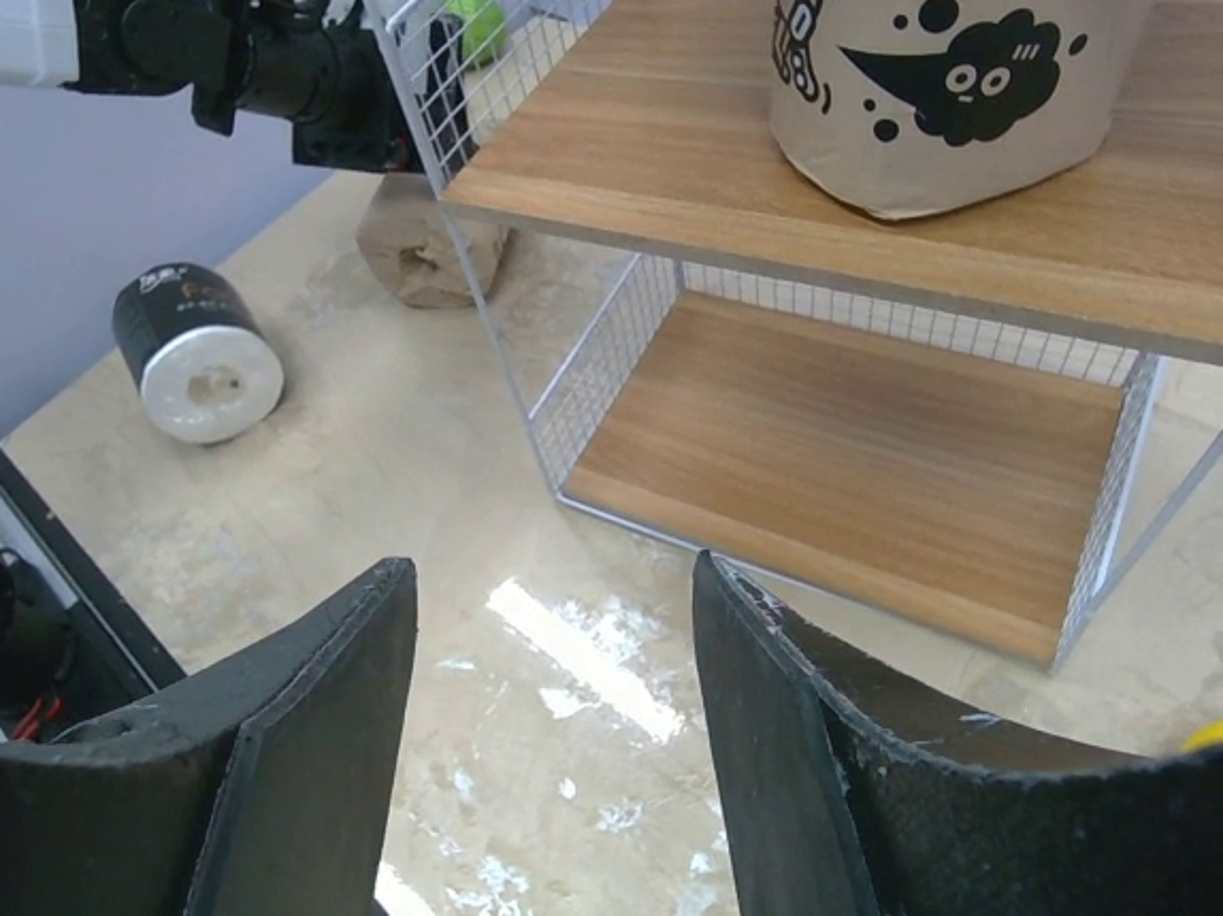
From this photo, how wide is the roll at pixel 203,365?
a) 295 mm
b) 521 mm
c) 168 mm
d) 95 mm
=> d
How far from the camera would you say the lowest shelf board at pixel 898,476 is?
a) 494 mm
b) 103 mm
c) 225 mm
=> a
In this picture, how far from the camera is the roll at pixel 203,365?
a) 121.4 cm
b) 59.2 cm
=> b
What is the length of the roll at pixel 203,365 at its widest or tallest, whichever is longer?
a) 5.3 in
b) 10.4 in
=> a
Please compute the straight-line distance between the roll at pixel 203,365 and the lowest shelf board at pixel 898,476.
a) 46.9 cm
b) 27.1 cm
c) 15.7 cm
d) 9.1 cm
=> a
